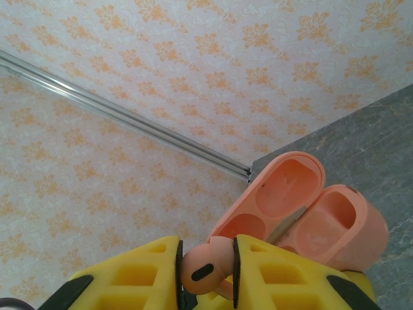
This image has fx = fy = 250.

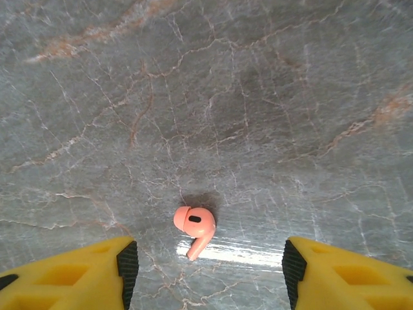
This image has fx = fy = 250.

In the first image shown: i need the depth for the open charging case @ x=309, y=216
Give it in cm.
9.7cm
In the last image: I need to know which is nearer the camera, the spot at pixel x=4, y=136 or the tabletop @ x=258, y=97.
the tabletop @ x=258, y=97
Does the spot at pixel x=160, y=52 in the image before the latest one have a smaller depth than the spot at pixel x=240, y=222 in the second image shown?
nope
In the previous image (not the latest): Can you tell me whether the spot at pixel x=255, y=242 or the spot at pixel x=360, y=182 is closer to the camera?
the spot at pixel x=255, y=242
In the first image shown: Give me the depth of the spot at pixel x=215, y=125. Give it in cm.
72.0cm
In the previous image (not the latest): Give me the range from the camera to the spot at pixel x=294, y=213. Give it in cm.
9.9cm
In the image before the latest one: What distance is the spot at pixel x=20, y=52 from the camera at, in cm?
62.7cm
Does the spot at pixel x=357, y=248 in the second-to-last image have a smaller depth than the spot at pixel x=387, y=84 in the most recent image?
yep
